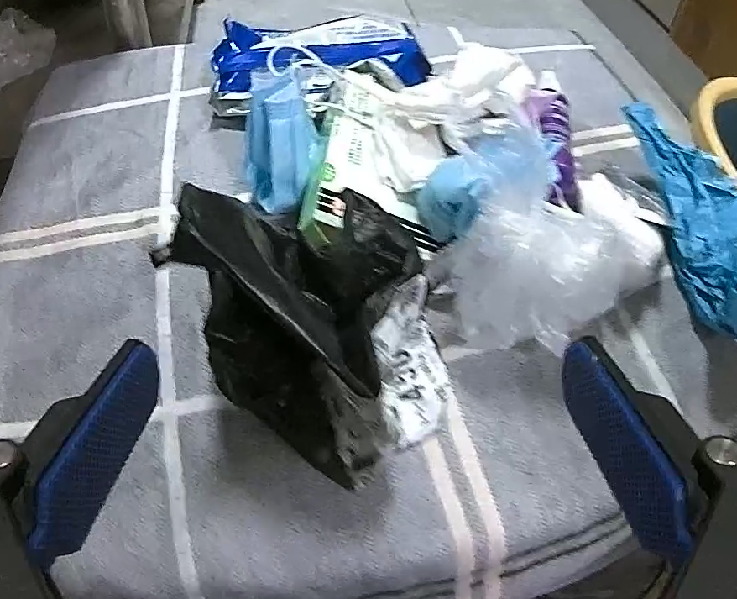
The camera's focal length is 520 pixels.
What's the z-distance of the spot at (x=101, y=178) from the camera in cm?
29.6cm
Please tell me the depth of the spot at (x=131, y=271) as seen from the camera. I need it in cm.
26.0cm
Would you say the spot at (x=424, y=490) lies more than 50cm from where the camera is?
No
What's the range from the camera to the spot at (x=520, y=490) in cm?
21.5cm
How far off is the spot at (x=57, y=215) from whoever took this picture in cm?
27.6cm
